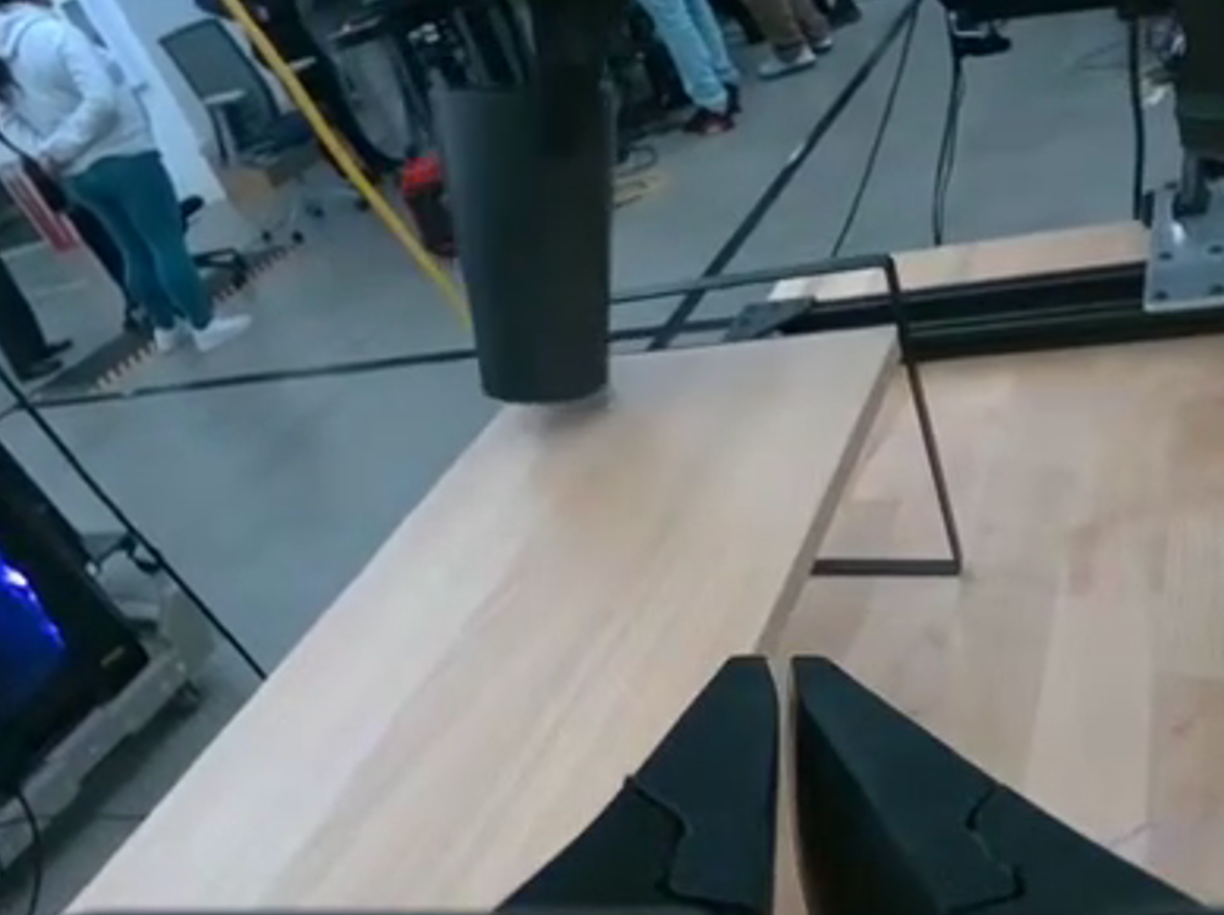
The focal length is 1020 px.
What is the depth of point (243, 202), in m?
5.33
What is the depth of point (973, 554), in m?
0.54
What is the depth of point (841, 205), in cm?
324.9
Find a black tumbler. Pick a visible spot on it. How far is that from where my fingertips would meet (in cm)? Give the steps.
Where the fingertips would meet: at (781, 710), depth ≈ 11.0 cm
Black tumbler: at (530, 133), depth ≈ 38.5 cm
Ahead = object depth − fingertip depth = 38.5 − 11.0 = 27.5 cm
Right of the fingertips ≈ -7.0 cm
Down from the fingertips ≈ -17.0 cm
Distance = √(ahead² + right² + down²) = √(27.5² + (-7.0)² + (-17.0)²) = 33.1 cm
